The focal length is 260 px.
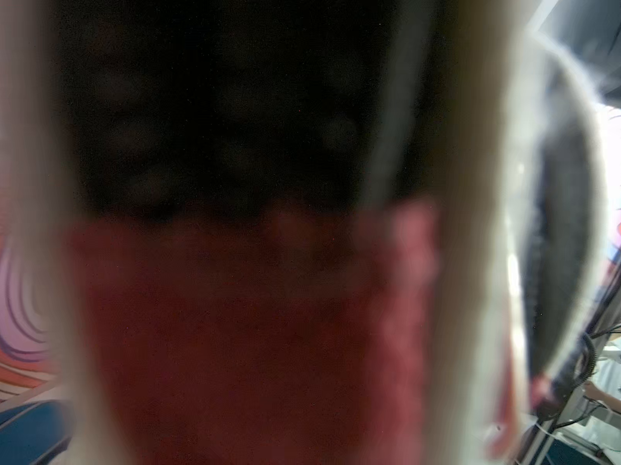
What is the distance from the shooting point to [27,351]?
1.700ft

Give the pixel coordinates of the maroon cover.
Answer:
[252,341]

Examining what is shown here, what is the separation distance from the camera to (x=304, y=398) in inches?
3.48

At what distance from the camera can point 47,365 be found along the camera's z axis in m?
0.558

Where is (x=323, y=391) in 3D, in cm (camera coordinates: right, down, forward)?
(0.5, 5.0, 8.9)

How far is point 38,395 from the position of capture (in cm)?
52.3

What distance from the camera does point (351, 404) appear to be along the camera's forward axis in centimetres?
8.9

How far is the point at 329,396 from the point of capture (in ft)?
0.290

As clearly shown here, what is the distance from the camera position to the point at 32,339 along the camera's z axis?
1.704 feet

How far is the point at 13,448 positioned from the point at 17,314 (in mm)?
202

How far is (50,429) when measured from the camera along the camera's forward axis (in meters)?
0.429

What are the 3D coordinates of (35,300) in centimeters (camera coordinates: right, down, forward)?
(-50.6, 11.8, 50.6)
